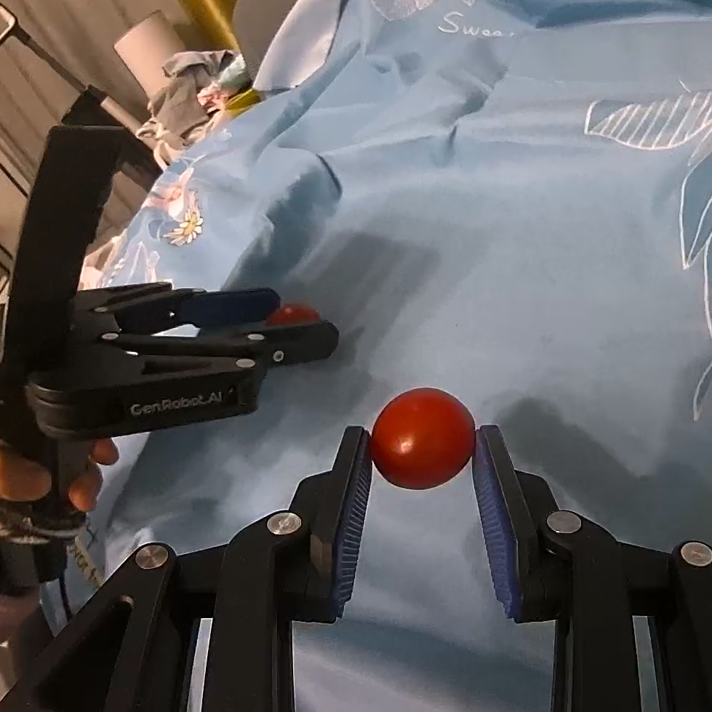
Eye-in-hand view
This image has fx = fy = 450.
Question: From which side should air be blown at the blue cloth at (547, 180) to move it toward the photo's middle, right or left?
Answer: Right.

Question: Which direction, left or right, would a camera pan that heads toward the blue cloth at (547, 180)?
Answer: Right.

